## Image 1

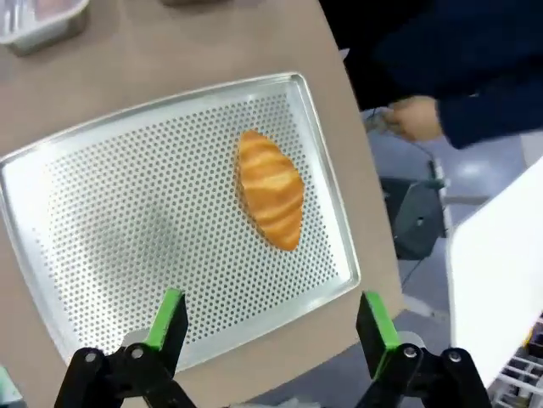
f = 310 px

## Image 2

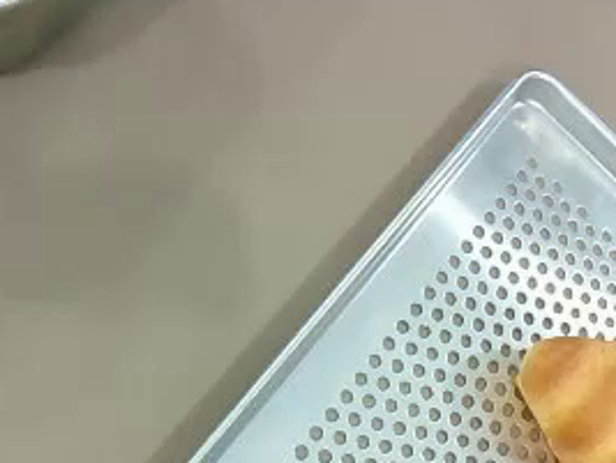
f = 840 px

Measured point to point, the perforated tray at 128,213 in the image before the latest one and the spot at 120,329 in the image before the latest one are 13.7 centimetres apart.
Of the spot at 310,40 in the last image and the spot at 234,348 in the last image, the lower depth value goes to the spot at 234,348 in the last image.
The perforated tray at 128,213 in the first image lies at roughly 31.7 centimetres from the camera.
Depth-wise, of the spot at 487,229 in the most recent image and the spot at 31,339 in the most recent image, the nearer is the spot at 31,339 in the most recent image.
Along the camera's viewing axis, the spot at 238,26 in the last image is 30.4 centimetres out.
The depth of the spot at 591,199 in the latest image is 32.3 centimetres.
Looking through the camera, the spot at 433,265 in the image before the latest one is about 173.1 centimetres away.
